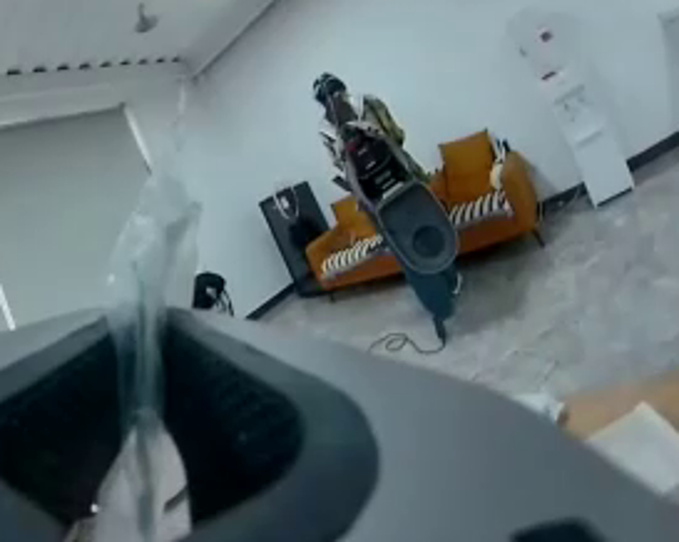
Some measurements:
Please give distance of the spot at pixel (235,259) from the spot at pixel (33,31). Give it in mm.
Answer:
Roughly 2936 millimeters.
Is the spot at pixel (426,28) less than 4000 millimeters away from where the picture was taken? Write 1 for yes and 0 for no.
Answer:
1
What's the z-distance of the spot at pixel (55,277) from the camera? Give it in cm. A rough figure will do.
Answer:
Roughly 252 centimeters.
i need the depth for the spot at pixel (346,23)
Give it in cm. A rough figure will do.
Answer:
Roughly 300 centimeters.
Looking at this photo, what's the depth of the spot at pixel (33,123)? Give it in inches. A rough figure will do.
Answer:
Roughly 92 inches.
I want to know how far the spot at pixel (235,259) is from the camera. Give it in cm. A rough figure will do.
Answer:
Roughly 392 centimeters.
